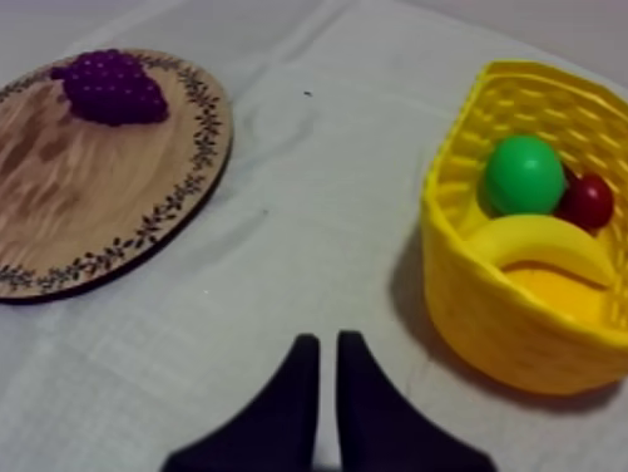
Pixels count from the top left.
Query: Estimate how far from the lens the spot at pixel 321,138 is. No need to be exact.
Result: 40 cm, roughly.
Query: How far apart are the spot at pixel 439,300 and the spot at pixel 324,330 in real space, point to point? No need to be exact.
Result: approx 8 cm
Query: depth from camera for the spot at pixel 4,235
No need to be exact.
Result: Around 32 cm.
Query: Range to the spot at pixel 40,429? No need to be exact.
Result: It's 24 cm away.
